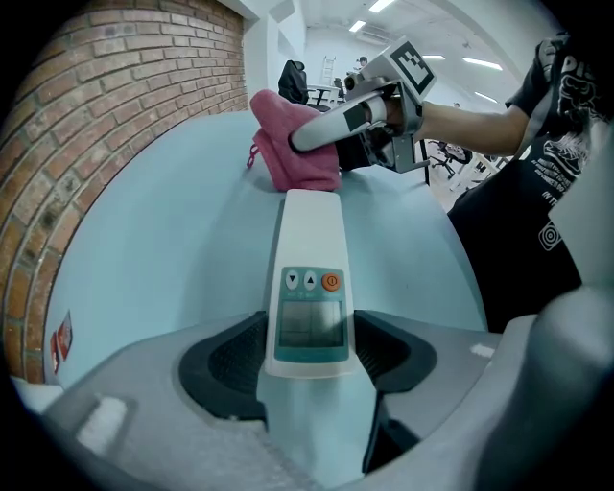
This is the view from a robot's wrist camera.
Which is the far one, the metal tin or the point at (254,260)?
This photo doesn't show any metal tin.
Say the depth of the orange button. No need to be exact.
Approximately 100 mm.
What's the depth of the point at (395,262) in this frame? No need to be exact.
Roughly 132 mm.
How far away from the viewer does the point at (178,288) sit? No need to be exact.
Maybe 98 mm.
